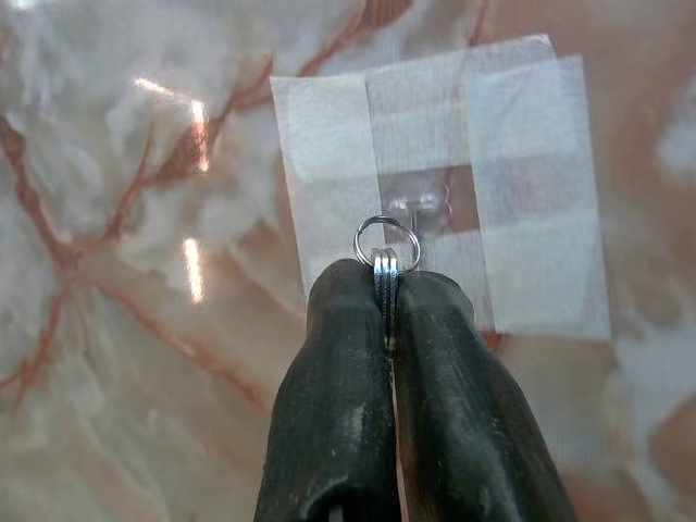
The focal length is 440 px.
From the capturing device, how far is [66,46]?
0.193 meters

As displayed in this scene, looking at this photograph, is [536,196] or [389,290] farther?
[536,196]

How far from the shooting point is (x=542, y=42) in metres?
0.131

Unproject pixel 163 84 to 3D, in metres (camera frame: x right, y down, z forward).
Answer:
(-0.077, -0.072, 0.180)

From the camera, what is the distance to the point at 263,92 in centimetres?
16.5

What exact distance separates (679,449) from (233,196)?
0.181 meters

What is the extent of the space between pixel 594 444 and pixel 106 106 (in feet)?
0.773

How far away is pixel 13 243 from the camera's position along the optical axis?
0.756 ft

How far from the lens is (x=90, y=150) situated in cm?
20.0

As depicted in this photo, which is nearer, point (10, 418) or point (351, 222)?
point (351, 222)

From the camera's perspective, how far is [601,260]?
13.8cm

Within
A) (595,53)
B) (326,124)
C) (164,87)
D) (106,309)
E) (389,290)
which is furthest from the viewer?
(106,309)

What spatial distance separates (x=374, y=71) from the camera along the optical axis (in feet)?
0.490

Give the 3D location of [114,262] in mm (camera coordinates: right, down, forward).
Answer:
(-113, 1, 209)

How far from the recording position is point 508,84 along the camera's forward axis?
0.136 metres

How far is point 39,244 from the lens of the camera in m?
0.224

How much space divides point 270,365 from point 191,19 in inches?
5.63

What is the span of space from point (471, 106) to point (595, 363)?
0.308ft

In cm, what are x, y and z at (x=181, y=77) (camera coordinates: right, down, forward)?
(-6.8, -7.3, 17.6)

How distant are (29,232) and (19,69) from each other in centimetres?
7.8

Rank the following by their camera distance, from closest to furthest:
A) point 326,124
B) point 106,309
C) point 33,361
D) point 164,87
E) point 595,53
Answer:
1. point 595,53
2. point 326,124
3. point 164,87
4. point 106,309
5. point 33,361

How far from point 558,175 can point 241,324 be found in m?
0.135
